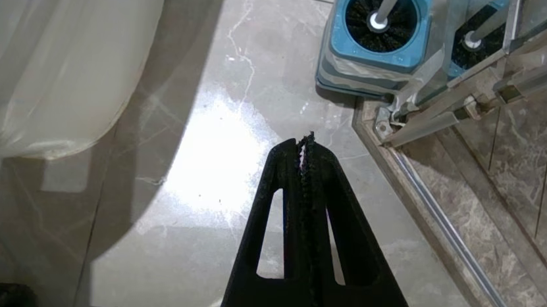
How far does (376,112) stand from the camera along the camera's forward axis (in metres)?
0.56

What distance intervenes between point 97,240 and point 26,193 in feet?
0.39

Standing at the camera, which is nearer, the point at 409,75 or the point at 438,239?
the point at 409,75

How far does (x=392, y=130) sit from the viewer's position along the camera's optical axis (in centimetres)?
55.7

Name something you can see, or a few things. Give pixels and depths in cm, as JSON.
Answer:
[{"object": "brush", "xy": [381, 20], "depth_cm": 46.2}]

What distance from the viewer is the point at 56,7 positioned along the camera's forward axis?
0.30m

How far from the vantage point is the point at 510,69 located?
0.979ft

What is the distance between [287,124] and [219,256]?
20.5 cm

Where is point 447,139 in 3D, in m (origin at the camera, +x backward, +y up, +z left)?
(-0.586, 0.018, -0.230)

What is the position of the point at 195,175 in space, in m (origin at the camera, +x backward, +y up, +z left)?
(-0.585, -0.030, 0.111)

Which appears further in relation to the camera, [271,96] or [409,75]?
[271,96]

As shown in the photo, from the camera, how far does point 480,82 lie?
337 mm

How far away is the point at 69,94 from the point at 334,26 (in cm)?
28.9

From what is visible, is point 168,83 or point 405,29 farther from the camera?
point 168,83

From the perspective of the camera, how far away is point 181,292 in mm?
567

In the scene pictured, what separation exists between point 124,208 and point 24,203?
0.453 ft

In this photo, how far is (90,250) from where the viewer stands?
1.859 ft

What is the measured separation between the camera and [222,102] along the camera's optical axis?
596 millimetres
